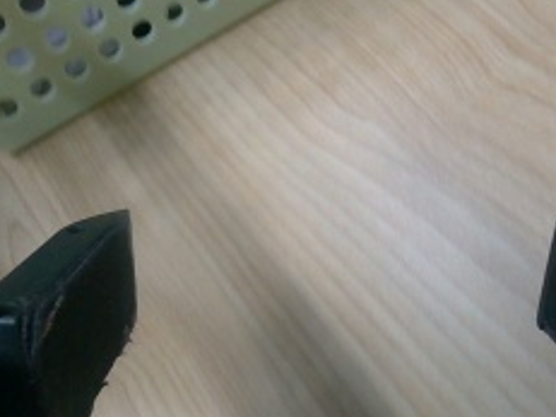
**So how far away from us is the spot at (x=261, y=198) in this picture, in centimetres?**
Somewhere near 18.5 centimeters.

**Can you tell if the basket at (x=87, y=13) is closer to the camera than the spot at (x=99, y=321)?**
no

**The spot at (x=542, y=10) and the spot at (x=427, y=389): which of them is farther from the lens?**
I think the spot at (x=542, y=10).

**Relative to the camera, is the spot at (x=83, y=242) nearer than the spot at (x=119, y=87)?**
yes

